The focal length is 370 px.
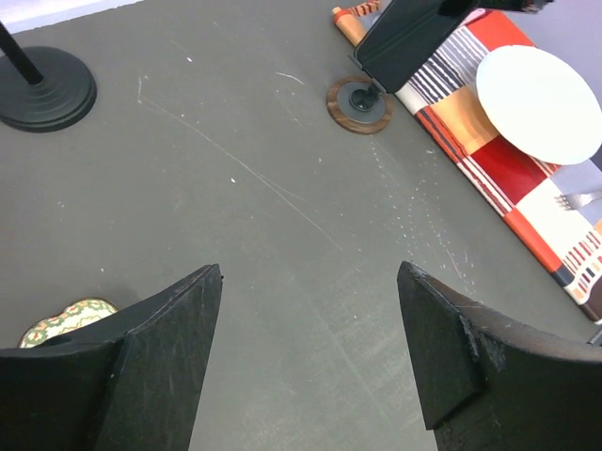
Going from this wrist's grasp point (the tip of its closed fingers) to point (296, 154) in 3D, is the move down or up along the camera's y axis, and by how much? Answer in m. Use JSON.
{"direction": "up", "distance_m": 0.109}

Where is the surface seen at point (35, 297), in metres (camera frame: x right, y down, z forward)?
(-0.261, 0.069, 0.350)

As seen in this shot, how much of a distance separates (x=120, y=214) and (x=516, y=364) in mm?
408

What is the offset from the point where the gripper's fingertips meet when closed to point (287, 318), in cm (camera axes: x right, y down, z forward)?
(-2.1, 7.9, 24.1)

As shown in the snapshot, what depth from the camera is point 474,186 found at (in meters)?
0.503

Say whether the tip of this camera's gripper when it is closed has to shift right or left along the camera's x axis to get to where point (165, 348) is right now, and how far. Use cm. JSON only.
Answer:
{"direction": "left", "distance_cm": 3.7}

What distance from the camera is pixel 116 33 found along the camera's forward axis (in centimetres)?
47.6

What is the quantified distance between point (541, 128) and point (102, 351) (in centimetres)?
63.0

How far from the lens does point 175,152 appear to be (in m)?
0.433

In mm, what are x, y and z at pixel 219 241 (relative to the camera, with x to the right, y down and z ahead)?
(-95, 17, 405)

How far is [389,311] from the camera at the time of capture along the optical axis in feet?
1.364

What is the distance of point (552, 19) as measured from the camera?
645mm

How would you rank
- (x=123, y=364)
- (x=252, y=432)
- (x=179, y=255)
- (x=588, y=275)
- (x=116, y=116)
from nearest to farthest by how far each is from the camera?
(x=123, y=364) < (x=252, y=432) < (x=179, y=255) < (x=116, y=116) < (x=588, y=275)

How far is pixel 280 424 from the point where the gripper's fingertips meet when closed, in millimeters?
269

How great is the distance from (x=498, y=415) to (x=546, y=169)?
579 millimetres

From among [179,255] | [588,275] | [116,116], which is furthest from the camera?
[588,275]

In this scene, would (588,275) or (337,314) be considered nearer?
(337,314)

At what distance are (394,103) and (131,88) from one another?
13.86 inches

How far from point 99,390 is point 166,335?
30 millimetres

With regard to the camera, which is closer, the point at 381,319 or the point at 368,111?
the point at 381,319

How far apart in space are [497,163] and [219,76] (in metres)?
0.402

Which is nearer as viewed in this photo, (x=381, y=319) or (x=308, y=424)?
(x=308, y=424)

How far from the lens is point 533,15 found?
2.176 feet

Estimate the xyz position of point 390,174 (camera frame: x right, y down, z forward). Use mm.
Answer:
(111, -68, 482)

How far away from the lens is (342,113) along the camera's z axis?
1.618 feet

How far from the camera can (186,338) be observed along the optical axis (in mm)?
109

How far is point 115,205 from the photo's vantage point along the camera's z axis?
0.396 metres
